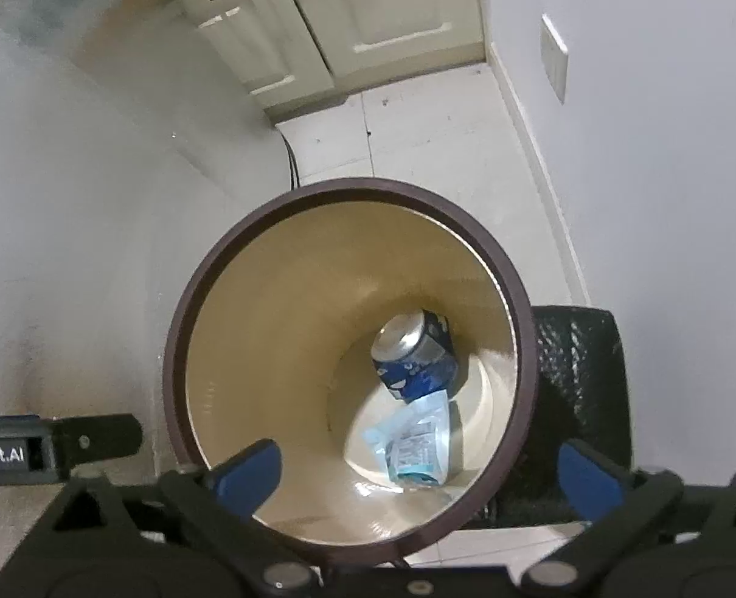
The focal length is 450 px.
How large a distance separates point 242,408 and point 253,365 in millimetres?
40

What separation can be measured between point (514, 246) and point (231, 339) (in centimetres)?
60.0

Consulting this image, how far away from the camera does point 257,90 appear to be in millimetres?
933

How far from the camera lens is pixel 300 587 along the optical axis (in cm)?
5.1

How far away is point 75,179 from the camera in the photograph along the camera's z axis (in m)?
0.399

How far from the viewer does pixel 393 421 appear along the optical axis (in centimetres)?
46.4

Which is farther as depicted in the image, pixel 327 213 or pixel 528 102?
pixel 528 102

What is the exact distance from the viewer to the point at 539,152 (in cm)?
75.7

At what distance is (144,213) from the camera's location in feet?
1.652

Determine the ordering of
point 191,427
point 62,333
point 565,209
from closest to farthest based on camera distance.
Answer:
1. point 191,427
2. point 62,333
3. point 565,209

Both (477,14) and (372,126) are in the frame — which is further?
(372,126)

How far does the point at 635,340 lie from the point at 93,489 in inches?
21.95

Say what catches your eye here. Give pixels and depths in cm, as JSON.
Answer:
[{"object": "can", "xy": [418, 362], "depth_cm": 44.0}]

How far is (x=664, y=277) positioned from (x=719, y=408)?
140 millimetres

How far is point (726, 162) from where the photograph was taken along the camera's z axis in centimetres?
21.9

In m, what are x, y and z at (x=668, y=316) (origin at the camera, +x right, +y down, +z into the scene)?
(0.294, 0.012, 0.374)

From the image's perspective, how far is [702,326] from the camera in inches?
11.96

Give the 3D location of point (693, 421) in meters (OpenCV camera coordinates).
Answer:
(0.311, 0.115, 0.341)
